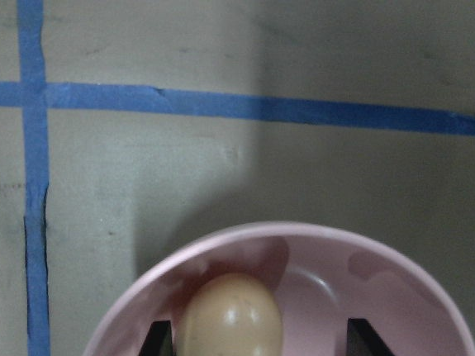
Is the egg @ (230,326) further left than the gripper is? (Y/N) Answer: Y
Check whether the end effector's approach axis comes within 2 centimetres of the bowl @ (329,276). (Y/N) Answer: N
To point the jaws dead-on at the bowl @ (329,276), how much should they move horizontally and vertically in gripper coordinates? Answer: right by 3.1 centimetres, up by 2.4 centimetres
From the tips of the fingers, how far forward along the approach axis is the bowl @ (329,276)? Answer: ~0.5 centimetres
